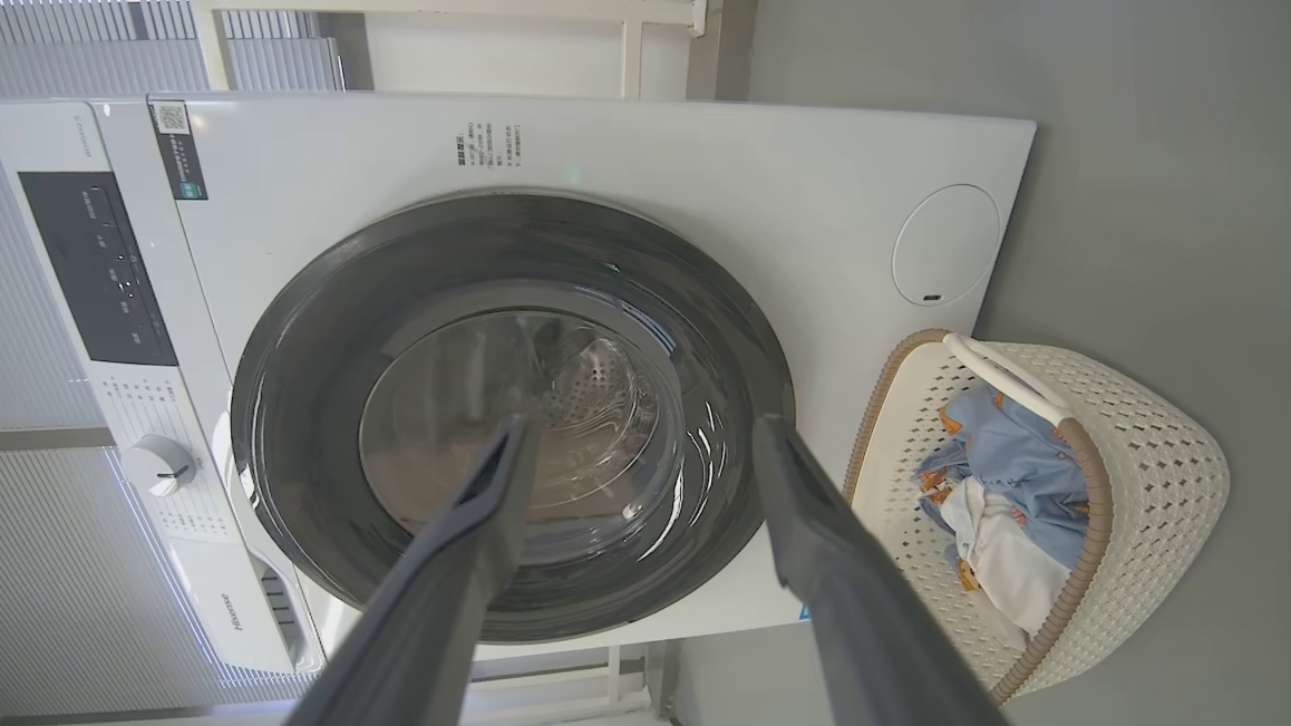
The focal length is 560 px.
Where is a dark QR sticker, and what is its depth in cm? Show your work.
Location: (178, 148)
Edge pixels: (165, 99), (192, 200)
Size in pixels = sqrt((192 - 165)^2 + (200 - 99)^2) = 105 px
Physical size ≈ 6.5 cm
Depth = focal length * physical size / size in pixels = 560 * 6.5 / 105 = 34.7 cm
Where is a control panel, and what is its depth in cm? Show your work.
Location: (93, 265)
Edge pixels: (65, 171), (130, 364)
Size in pixels = sqrt((130 - 65)^2 + (364 - 171)^2) = 204 px
Physical size ≈ 14.2 cm
Depth = focal length * physical size / size in pixels = 560 * 14.2 / 204 = 39.0 cm
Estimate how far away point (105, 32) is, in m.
0.995
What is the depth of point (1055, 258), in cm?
46.7
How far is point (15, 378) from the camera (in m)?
1.100
